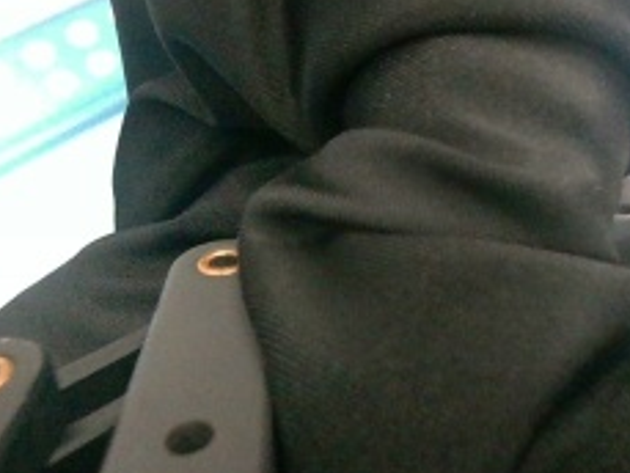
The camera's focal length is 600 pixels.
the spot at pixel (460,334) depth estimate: 60 mm
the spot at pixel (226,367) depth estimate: 65 mm
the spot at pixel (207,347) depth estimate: 69 mm
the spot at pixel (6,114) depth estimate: 214 mm
